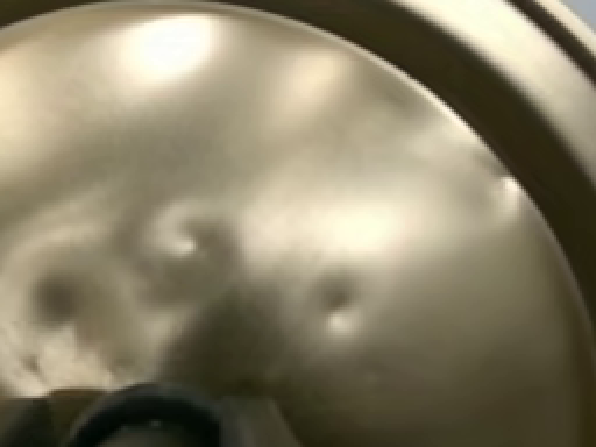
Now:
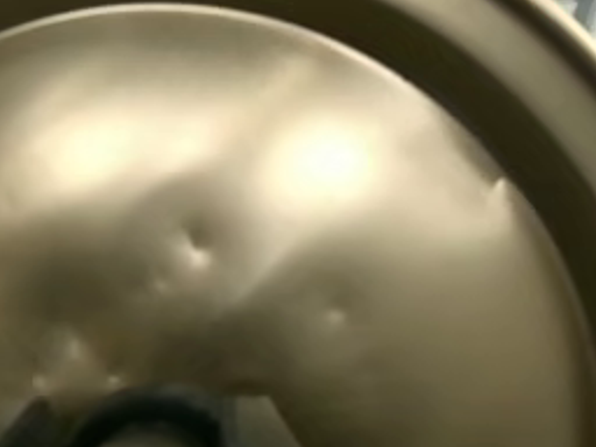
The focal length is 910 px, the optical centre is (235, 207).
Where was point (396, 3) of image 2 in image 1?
moved
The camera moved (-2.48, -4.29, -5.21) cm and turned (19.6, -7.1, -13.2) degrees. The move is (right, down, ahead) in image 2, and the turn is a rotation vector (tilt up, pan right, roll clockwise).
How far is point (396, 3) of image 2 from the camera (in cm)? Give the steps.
Same point in image 1: it moved, so can't triangulate
Estimated depth: about 15.1 cm
